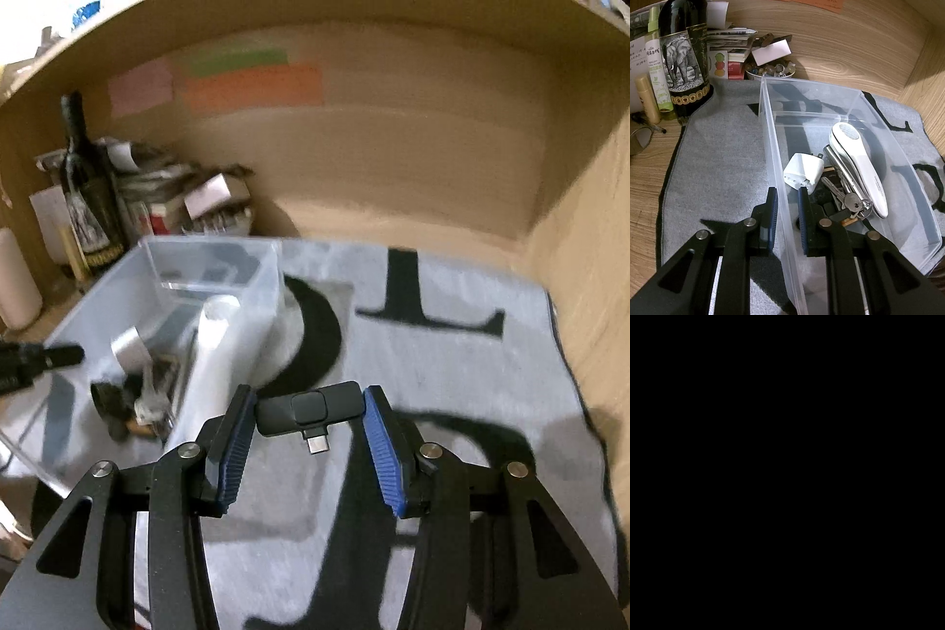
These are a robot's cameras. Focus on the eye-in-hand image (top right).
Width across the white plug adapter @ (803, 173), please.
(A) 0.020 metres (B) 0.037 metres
(B) 0.037 metres
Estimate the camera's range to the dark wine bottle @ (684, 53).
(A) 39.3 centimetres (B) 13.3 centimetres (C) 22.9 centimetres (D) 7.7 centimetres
(B) 13.3 centimetres
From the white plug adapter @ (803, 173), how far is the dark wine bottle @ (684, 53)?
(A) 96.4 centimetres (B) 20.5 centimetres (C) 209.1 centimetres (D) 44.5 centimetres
(B) 20.5 centimetres
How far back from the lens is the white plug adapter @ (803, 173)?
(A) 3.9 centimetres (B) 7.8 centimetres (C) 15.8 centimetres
(C) 15.8 centimetres
